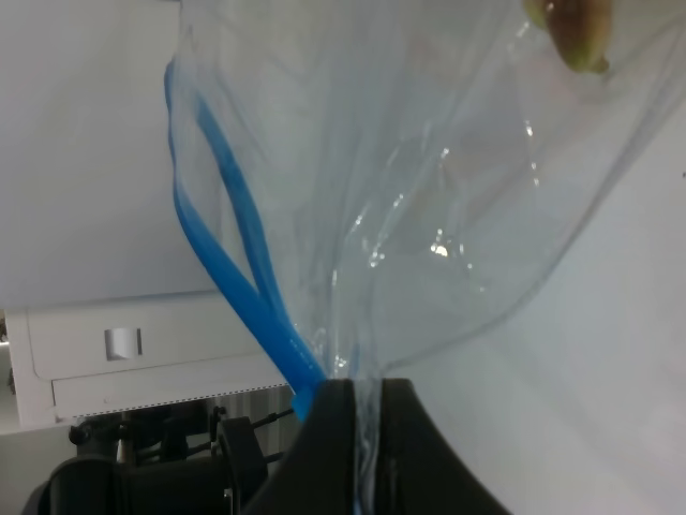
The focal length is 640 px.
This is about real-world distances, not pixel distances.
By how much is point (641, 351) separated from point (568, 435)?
5.0 centimetres

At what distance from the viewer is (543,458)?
0.250 m

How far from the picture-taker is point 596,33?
0.676 ft

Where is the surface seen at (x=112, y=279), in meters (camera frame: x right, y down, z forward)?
(-0.346, 0.027, 0.982)

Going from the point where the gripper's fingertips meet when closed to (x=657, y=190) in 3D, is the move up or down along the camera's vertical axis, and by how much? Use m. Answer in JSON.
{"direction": "up", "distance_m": 0.051}

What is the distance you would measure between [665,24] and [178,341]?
1.465 m

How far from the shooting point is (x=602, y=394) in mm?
218

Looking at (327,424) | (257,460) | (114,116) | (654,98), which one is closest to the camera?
(327,424)

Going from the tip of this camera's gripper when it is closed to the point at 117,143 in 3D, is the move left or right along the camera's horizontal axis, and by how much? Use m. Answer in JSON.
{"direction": "left", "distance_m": 0.284}

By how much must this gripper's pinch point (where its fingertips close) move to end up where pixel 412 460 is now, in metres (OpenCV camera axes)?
(0.005, -0.004, -0.032)

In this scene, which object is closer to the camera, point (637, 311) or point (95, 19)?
point (637, 311)

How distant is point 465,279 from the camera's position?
278 millimetres

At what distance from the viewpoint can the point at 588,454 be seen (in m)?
0.227

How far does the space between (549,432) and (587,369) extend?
0.118 feet

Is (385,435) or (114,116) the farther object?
(114,116)

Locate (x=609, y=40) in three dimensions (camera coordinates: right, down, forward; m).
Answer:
(0.083, -0.069, 0.202)

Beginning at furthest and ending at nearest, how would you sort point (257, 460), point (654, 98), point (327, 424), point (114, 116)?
point (114, 116) → point (257, 460) → point (654, 98) → point (327, 424)

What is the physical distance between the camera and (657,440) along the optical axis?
198 mm

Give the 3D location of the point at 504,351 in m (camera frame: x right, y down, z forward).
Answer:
(0.067, 0.037, 0.266)

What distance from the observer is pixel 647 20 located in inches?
7.43

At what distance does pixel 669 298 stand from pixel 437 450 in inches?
5.11

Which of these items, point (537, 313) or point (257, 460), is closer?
point (537, 313)

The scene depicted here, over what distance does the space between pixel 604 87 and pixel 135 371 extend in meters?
1.499

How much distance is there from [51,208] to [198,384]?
0.852 m

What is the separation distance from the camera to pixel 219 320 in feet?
5.067

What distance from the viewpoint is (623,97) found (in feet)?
0.657

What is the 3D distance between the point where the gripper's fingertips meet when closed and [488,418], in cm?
17.9
